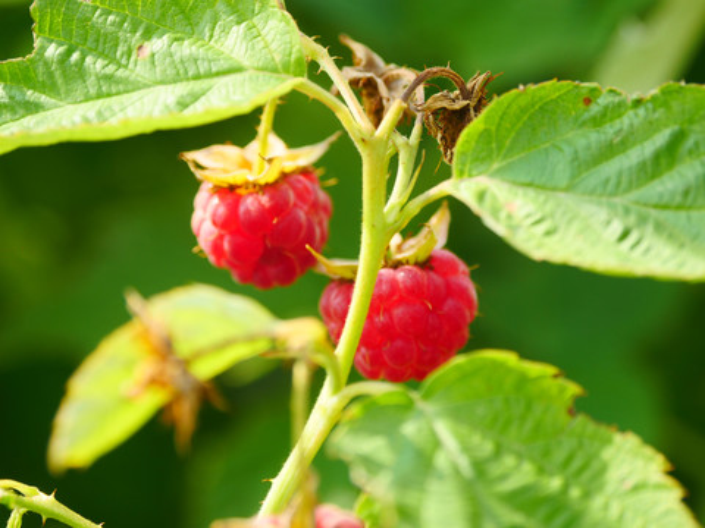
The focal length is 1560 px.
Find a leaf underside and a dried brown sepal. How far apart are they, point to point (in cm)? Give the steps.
Leaf underside: at (128, 361), depth ≈ 17.2 cm
Dried brown sepal: at (169, 374), depth ≈ 17.1 cm
Offset across the image ≈ 0.5 cm
Depth offset = 17.2 - 17.1 = 0.1 cm
Total distance = sqrt(offset across the image^2 + depth offset^2) = sqrt(0.5^2 + 0.1^2) = 0.5 cm
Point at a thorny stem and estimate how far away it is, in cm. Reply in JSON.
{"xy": [366, 261], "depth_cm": 19.0}
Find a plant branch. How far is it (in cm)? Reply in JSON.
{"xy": [351, 324], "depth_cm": 19.1}
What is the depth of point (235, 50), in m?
0.204
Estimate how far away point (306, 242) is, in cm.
24.4
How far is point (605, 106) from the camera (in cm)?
19.6
